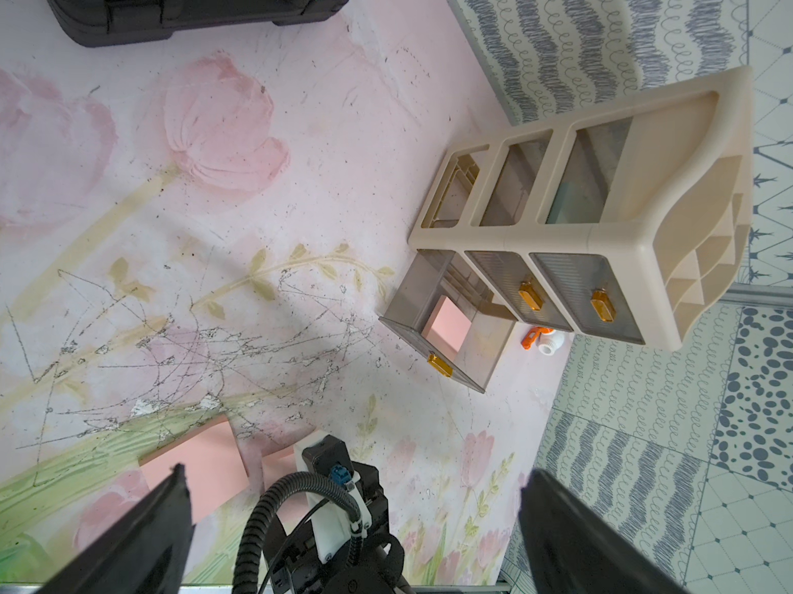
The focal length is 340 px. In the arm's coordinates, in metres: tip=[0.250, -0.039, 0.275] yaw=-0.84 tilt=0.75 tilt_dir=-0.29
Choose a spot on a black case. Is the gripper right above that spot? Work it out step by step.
Black case: pixel (97, 22)
Spot straight below the gripper: (171, 334)
Error right in the picture ≈ -0.041 m
Error up in the picture ≈ 0.197 m
Picture right, in the arm's axes = (cos(yaw), sin(yaw)) = (cos(-0.84), sin(-0.84)) = (0.667, -0.745)
Picture up, in the arm's axes = (-sin(yaw), cos(yaw)) = (0.745, 0.667)
Move = error right * picture right + error up * picture up = -0.041 * (0.667, -0.745) + 0.197 * (0.745, 0.667) = (0.119, 0.162) m
New position = tip + move = (0.250, -0.039) + (0.119, 0.162) = (0.369, 0.123) m
Distance to move = sqrt(0.119^2 + 0.162^2) = 0.201 m
Lined up (within 0.02 m)? 0.201 >= 0.02, so no
